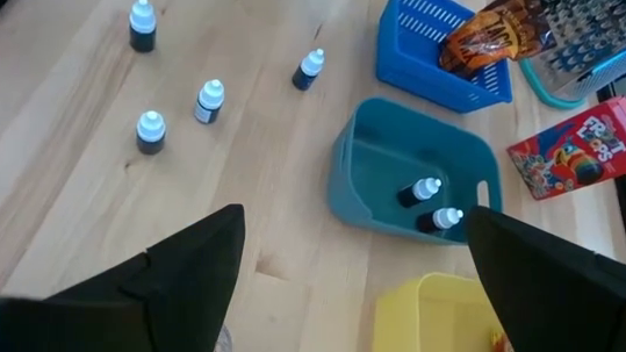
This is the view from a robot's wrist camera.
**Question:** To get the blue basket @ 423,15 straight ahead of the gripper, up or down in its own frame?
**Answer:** up

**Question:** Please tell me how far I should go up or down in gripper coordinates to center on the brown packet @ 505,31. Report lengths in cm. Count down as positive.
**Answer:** -4.1

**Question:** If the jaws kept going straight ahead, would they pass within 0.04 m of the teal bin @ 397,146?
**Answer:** No.

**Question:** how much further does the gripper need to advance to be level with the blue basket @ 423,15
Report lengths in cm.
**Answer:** 37.9

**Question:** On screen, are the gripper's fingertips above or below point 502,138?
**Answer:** Below.

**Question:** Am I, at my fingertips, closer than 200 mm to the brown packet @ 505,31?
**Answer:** No.

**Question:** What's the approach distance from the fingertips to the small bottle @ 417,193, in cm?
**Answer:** 20.9

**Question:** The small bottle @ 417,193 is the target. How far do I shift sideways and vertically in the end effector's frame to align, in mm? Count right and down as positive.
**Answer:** (72, 92)

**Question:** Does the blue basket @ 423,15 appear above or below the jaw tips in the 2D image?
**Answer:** Above.

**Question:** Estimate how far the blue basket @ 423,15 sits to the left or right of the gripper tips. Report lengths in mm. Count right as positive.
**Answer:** 106

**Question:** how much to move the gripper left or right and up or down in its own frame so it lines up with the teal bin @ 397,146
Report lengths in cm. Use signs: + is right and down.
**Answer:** (6.1, 6.5)

